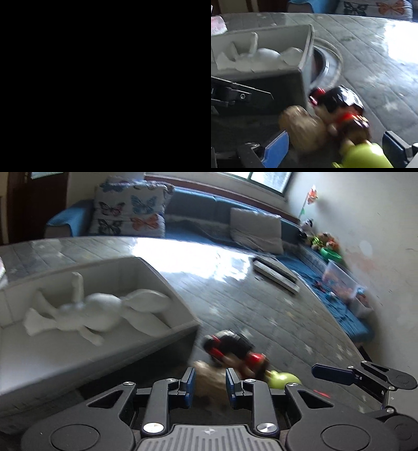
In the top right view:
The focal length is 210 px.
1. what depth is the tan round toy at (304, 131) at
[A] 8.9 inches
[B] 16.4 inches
[A] 8.9 inches
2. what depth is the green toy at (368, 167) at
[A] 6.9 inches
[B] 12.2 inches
[A] 6.9 inches
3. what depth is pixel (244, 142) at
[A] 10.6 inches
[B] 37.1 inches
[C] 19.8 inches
[A] 10.6 inches
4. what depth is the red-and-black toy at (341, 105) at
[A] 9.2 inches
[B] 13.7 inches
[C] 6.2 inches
[A] 9.2 inches
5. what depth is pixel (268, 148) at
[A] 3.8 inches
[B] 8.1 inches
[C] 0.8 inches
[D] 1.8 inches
[A] 3.8 inches
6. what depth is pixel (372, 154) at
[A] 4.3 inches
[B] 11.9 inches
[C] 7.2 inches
[C] 7.2 inches
